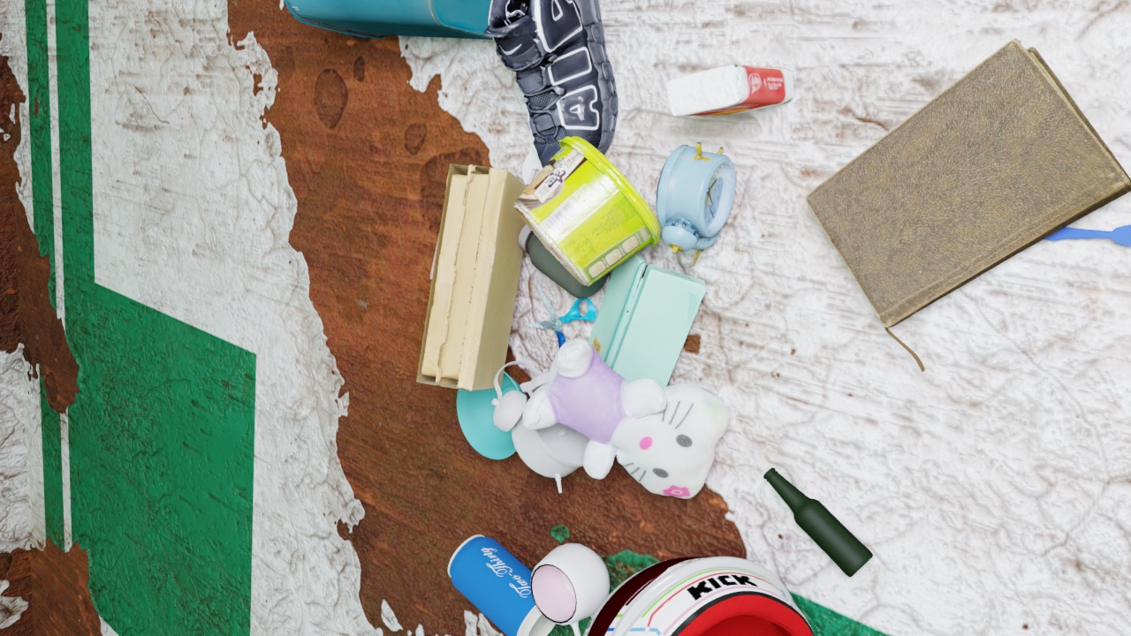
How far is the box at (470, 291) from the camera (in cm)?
94.7
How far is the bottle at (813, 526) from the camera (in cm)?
79.5
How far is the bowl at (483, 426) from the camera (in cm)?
104.1
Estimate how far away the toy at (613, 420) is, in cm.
85.5
